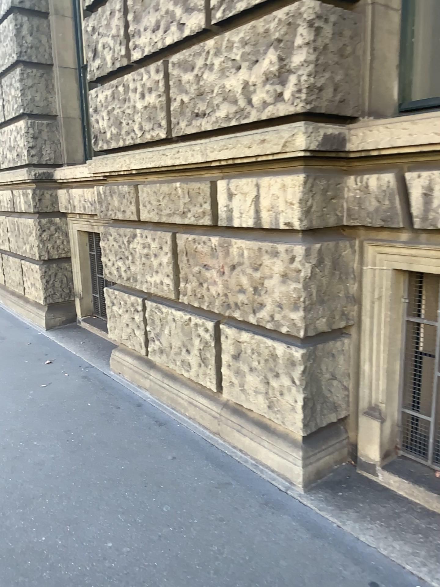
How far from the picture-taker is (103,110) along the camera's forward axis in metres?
3.53

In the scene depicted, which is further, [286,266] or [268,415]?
[268,415]

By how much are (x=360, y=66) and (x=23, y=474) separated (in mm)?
2750

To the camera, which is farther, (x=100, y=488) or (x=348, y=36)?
(x=100, y=488)

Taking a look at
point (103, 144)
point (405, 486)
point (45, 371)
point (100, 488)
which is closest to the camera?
point (405, 486)

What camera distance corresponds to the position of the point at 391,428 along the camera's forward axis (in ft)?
8.30

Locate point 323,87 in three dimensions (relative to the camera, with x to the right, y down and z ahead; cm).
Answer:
(47, -90, 218)

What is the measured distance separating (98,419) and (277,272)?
5.77ft

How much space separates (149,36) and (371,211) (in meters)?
1.78

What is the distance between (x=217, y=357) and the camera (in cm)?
287

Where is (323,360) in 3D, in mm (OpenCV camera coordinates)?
(536, 375, 2498)

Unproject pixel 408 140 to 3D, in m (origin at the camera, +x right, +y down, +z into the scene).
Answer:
(0.78, -0.61, 2.00)

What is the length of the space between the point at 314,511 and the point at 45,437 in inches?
69.0

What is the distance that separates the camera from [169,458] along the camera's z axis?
281 centimetres

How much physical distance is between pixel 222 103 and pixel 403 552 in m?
2.24

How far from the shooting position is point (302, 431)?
2.46m

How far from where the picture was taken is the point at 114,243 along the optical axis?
370 cm

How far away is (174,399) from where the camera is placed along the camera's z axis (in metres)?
3.33

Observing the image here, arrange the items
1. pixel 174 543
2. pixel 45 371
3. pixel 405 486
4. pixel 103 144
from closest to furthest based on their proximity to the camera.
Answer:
pixel 174 543 < pixel 405 486 < pixel 103 144 < pixel 45 371

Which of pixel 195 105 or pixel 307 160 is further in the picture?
pixel 195 105

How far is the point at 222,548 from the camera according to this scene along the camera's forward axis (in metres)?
2.10

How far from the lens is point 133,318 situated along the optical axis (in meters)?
3.72

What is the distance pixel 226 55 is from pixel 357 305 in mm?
1412
